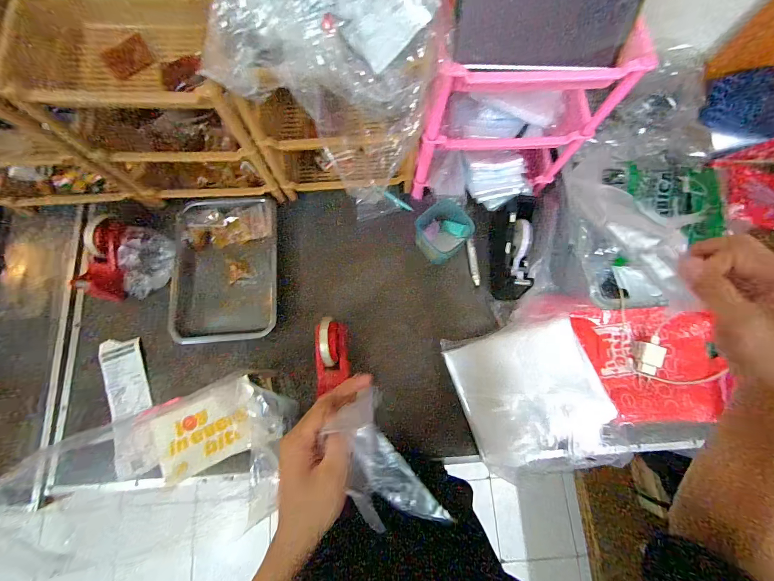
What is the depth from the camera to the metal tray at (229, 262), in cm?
70.8
